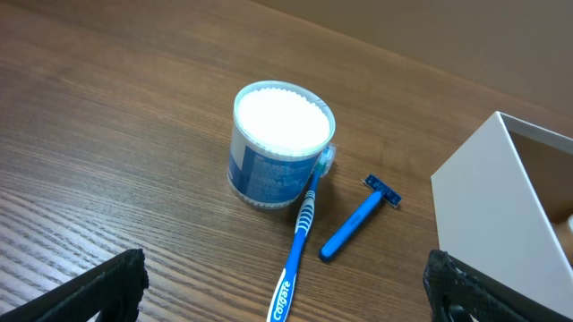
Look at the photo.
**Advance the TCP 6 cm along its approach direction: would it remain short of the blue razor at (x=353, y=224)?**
Yes.

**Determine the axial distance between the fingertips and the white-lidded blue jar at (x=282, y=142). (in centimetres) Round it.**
The gripper's remaining advance to be level with the white-lidded blue jar at (x=282, y=142) is 13 cm.

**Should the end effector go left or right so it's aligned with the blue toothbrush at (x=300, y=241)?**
The lateral correction needed for the blue toothbrush at (x=300, y=241) is to the right.

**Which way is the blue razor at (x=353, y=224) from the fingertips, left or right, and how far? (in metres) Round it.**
The left-right offset of the blue razor at (x=353, y=224) with respect to the end effector is 0.06 m to the right.

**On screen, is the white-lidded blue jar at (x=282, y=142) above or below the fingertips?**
The white-lidded blue jar at (x=282, y=142) appears above the fingertips in the photo.

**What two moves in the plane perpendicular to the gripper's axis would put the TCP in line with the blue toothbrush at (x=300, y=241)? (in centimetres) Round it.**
To line the gripper up with the blue toothbrush at (x=300, y=241) in its own frame, it should move 1 cm to the right and 9 cm down.

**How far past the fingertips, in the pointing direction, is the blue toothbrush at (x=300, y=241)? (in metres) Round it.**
Along the tool axis, the blue toothbrush at (x=300, y=241) sits beyond the tool tip by 0.12 m.

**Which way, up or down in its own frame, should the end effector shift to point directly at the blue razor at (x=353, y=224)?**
In the end effector's frame, the vertical direction toward the blue razor at (x=353, y=224) is down.

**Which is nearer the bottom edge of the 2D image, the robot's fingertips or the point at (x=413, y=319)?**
The point at (x=413, y=319) is nearer the bottom of the 2D image than the robot's fingertips.

